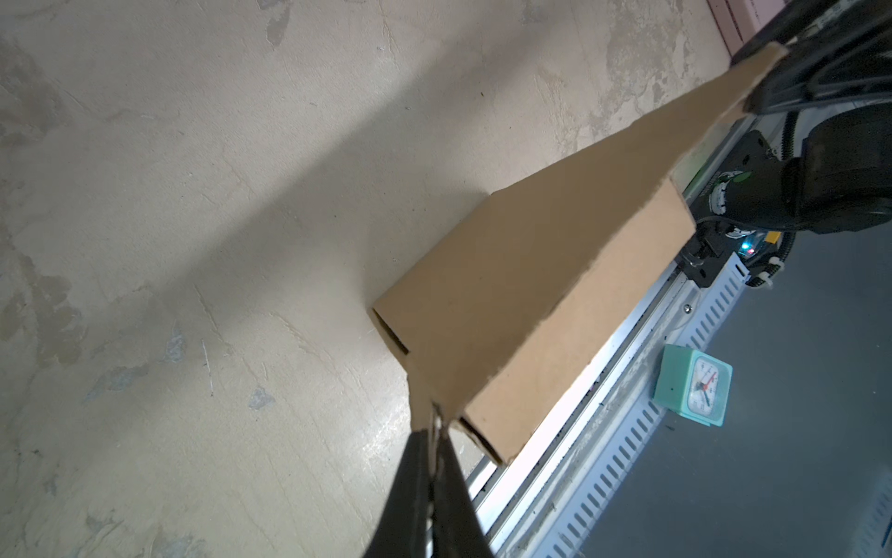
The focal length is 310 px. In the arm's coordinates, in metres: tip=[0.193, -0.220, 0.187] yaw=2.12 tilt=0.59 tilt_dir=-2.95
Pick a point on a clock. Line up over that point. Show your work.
Clock: at (695, 376)
Spot straight below the gripper: (377, 353)
Error right in the picture: about 0.310 m
Error up in the picture: about -0.030 m
Picture right, in the arm's axes = (cos(yaw), sin(yaw)) = (cos(2.12), sin(2.12)) = (-0.522, 0.853)
Picture up, in the arm's axes = (-sin(yaw), cos(yaw)) = (-0.853, -0.522)
Move = error right * picture right + error up * picture up = 0.310 * (-0.522, 0.853) + (-0.030) * (-0.853, -0.522) = (-0.136, 0.280) m
Goal = tip + move = (0.193, -0.220) + (-0.136, 0.280) = (0.057, 0.060) m
Distance to move = sqrt((-0.136)^2 + 0.280^2) = 0.311 m
Lined up before moving (within 0.02 m)? 0.311 >= 0.02, so no
